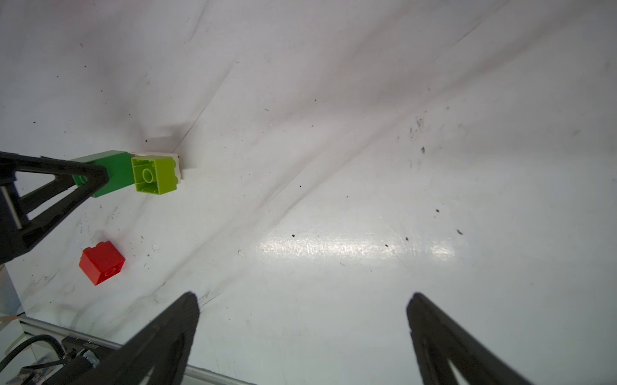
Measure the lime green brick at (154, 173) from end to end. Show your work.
Real size ≈ 3.6 cm
Opposite edges: (152, 155), (158, 194)
Apparent size = √((158 − 152)² + (194 − 155)²) = 39 px
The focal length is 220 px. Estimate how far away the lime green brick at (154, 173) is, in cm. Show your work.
Depth = focal length × real size / apparent size = 220 × 3.6 / 39 = 20.3 cm
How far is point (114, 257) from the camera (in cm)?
31.1
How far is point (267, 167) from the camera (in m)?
0.206
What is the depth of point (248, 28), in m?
0.183
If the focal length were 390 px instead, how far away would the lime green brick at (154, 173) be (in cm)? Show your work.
Depth = focal length × real size / apparent size = 390 × 3.6 / 39 = 36.0 cm
